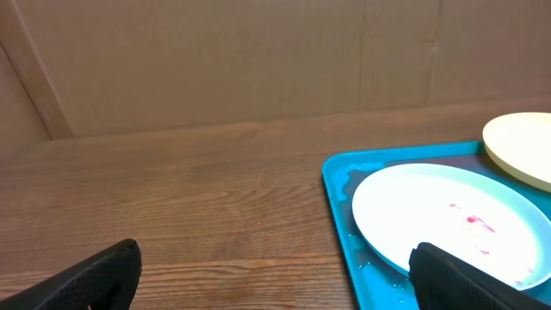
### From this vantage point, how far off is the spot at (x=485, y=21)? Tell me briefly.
Along the camera's viewing axis, the spot at (x=485, y=21) is 529 millimeters out.

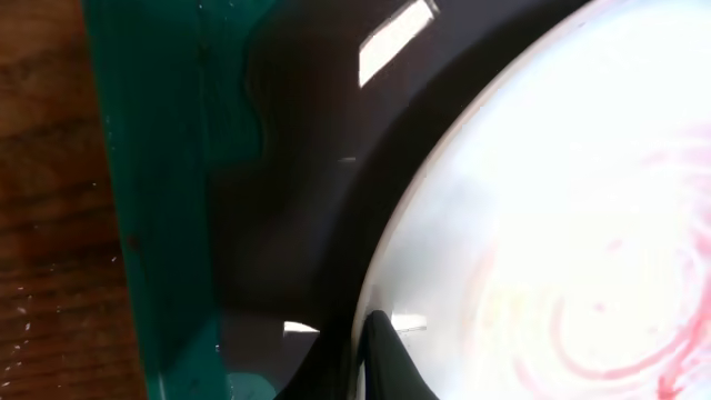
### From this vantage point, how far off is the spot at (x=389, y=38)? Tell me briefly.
Along the camera's viewing axis, the spot at (x=389, y=38) is 79 millimeters out.

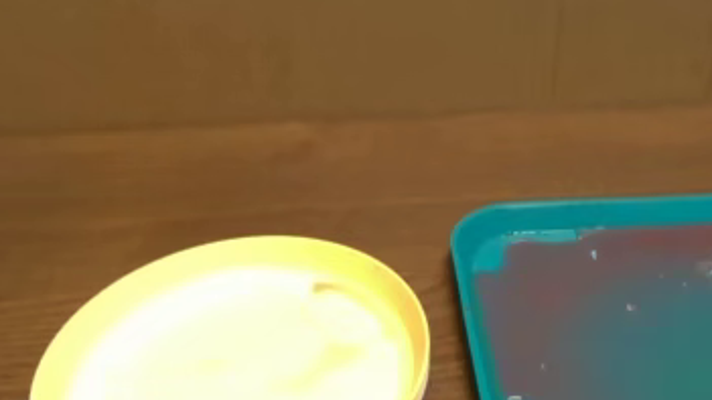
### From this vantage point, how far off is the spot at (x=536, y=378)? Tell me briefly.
Along the camera's viewing axis, the spot at (x=536, y=378) is 319 millimeters out.

